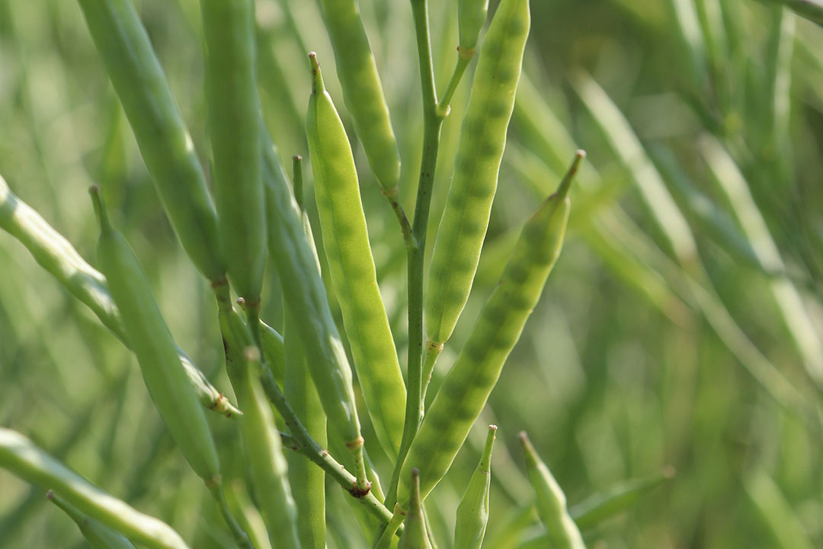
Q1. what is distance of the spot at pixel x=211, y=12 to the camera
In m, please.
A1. approximately 0.131 m

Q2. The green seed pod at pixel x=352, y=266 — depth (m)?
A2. approximately 0.160 m

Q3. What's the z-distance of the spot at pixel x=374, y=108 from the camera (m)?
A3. approximately 0.152 m

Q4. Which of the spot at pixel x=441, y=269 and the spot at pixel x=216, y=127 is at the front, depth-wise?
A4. the spot at pixel x=216, y=127

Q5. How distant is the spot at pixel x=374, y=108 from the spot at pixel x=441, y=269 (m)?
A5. approximately 0.023 m

